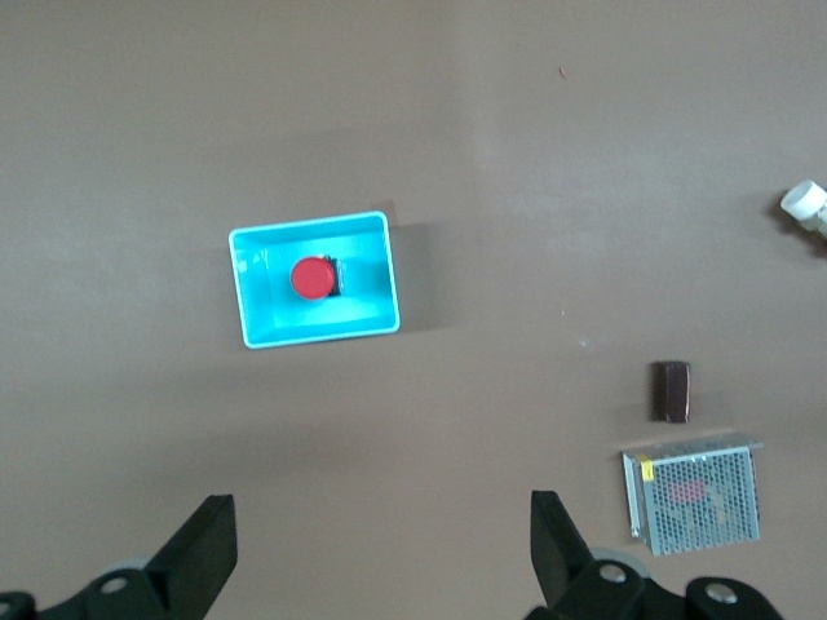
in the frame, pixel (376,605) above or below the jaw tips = below
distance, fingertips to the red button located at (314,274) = 12.1 inches
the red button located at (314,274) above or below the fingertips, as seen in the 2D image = above
